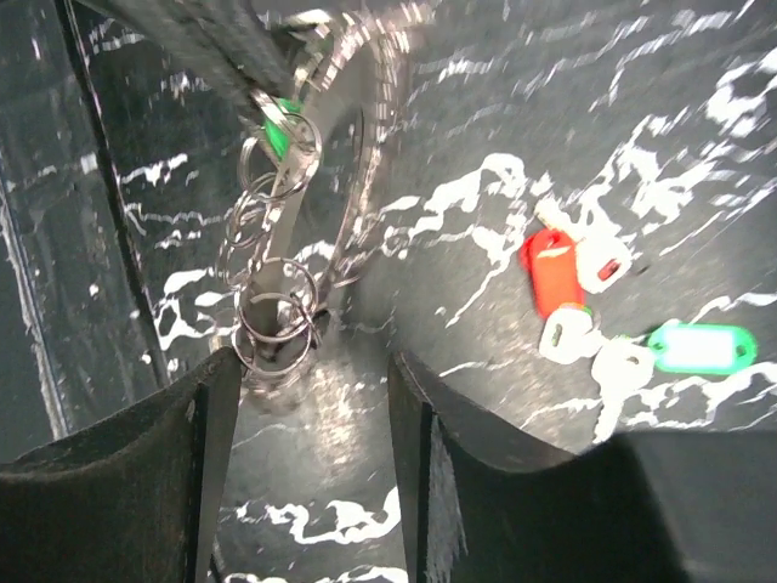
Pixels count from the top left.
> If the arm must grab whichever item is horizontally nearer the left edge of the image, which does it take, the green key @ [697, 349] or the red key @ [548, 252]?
the red key
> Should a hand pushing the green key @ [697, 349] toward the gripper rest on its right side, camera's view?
yes
